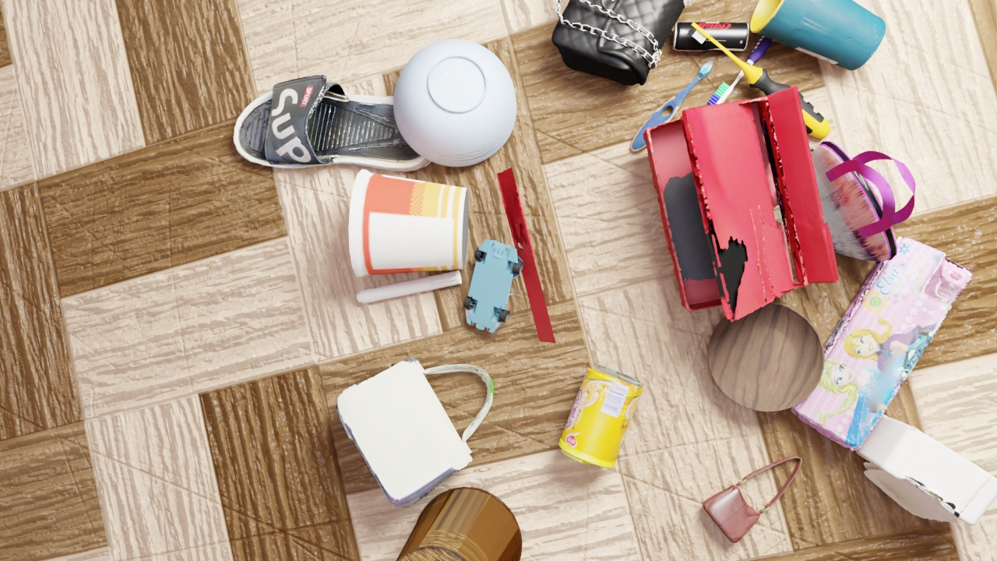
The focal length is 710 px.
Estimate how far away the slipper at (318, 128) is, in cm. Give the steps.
Opposite edges: (241, 155), (429, 160)
True size across the view ≈ 23.0 cm
Size in the image = sqrt((429 - 241)^2 + (160 - 155)^2) = 188 px
Depth = focal length * true size / size in the image = 710 * 23.0 / 188 = 86.9 cm
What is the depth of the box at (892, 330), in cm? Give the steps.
Opposite edges: (937, 249), (818, 432)
True size across the view ≈ 23.4 cm
Size in the image = sqrt((937 - 818)^2 + (432 - 249)^2) = 218 px
Depth = focal length * true size / size in the image = 710 * 23.4 / 218 = 76.2 cm
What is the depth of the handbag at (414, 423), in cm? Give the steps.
Opposite edges: (362, 456), (489, 375)
True size across the view ≈ 18.0 cm
Size in the image = sqrt((489 - 362)^2 + (456 - 375)^2) = 151 px
Depth = focal length * true size / size in the image = 710 * 18.0 / 151 = 84.6 cm
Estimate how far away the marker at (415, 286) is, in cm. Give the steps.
Opposite edges: (356, 298), (461, 277)
True size across the view ≈ 13.1 cm
Size in the image = sqrt((461 - 356)^2 + (298 - 277)^2) = 107 px
Depth = focal length * true size / size in the image = 710 * 13.1 / 107 = 86.9 cm
